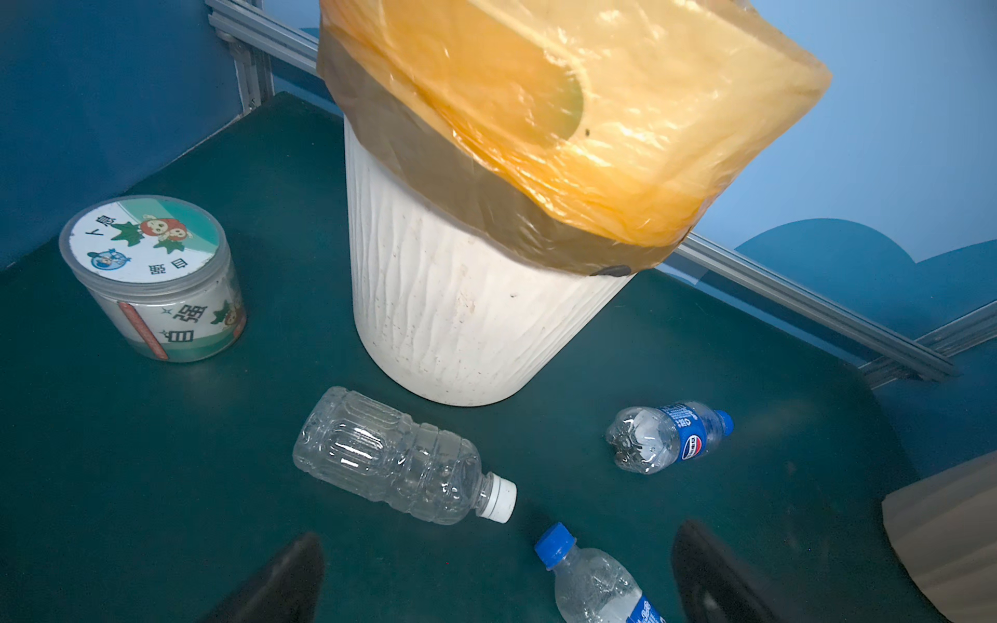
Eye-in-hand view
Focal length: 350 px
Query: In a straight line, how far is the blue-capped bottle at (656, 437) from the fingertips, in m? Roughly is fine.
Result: That's about 0.28 m.
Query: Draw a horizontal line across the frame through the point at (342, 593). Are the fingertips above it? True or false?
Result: True.
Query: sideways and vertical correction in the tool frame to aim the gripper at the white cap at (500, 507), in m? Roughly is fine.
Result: Move the gripper 0.01 m right and 0.14 m down.
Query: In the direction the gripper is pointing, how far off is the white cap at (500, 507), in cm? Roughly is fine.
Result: 11 cm forward.
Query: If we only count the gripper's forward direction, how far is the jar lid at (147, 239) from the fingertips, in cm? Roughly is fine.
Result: 17 cm.
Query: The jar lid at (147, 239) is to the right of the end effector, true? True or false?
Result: false
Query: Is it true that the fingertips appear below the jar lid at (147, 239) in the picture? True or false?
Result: True.
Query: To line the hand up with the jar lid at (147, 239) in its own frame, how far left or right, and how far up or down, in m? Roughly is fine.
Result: The alignment correction needed for the jar lid at (147, 239) in the gripper's own frame is 0.22 m left and 0.04 m up.
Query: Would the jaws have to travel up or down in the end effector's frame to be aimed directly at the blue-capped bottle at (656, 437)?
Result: You'd move down.
